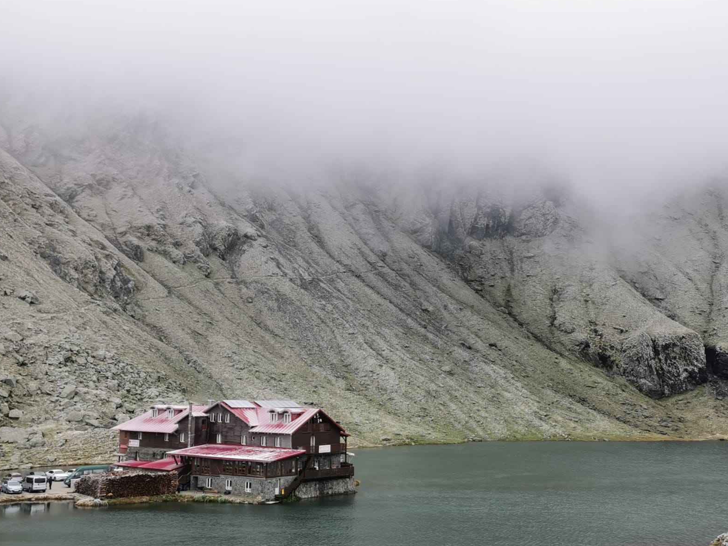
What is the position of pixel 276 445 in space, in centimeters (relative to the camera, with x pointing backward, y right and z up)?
(-7766, -955, -1877)

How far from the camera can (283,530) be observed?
59.5 meters

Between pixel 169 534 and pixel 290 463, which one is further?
pixel 290 463

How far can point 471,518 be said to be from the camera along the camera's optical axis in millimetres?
67808

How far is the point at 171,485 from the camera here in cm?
7330

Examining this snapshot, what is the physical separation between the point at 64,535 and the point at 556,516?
146ft

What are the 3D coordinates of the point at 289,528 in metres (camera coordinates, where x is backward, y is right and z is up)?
(-60.68, -6.32, -21.71)

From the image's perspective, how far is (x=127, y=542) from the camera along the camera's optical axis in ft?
178

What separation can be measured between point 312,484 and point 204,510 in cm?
1362

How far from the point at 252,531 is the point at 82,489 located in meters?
22.7

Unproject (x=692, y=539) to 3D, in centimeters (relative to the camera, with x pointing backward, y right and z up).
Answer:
(-6002, 2758, -2247)

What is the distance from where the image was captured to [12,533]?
55.4 meters

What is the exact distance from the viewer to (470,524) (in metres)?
65.2

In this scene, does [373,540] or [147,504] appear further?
[147,504]

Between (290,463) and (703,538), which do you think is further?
(290,463)

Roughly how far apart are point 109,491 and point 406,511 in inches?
1138

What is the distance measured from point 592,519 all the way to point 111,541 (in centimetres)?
4373

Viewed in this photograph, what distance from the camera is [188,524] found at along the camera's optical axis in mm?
60323

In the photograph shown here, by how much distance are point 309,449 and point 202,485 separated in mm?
11738

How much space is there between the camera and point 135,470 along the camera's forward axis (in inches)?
2997

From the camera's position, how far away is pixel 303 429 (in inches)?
3050
